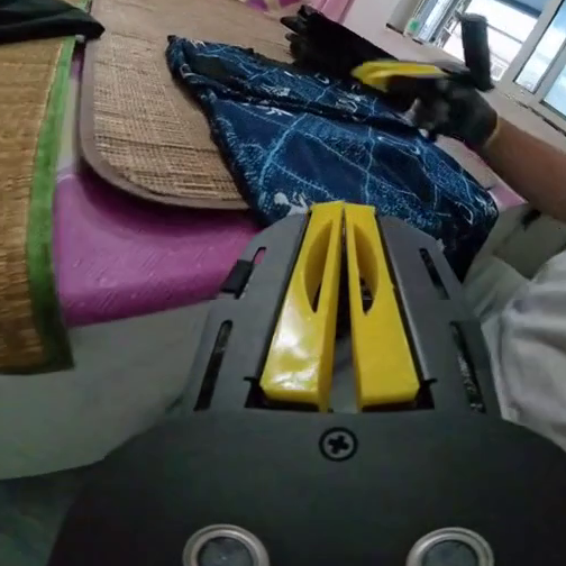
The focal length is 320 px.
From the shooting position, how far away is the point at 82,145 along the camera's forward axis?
10.08 inches

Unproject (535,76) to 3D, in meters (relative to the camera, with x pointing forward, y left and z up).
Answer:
(1.131, -1.413, 1.107)

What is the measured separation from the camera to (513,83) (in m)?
1.22

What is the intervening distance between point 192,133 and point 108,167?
0.457 feet

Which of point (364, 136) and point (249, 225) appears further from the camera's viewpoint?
point (364, 136)

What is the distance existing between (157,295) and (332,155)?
1.054 ft

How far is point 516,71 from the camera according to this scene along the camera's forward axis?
3.865 ft

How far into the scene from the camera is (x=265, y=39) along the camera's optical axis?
0.91 meters

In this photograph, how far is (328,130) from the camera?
1.600ft

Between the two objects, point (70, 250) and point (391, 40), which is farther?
point (391, 40)

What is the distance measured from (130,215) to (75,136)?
132mm

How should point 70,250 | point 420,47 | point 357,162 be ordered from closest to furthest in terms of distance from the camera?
point 70,250 → point 357,162 → point 420,47

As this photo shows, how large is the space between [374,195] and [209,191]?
0.753ft

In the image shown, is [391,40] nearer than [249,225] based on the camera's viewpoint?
No

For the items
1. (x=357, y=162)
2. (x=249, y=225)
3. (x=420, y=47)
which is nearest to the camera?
(x=249, y=225)

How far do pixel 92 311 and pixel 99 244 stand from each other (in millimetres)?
54

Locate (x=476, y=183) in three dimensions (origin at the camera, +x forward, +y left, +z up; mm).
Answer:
(608, -444, 214)

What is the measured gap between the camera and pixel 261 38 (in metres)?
0.89

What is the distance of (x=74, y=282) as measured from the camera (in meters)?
0.20

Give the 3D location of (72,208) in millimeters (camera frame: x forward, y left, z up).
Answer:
(234, 178, 50)

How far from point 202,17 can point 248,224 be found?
99.8 centimetres

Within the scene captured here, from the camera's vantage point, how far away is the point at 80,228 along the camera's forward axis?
0.23 meters

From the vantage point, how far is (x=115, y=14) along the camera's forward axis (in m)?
0.54
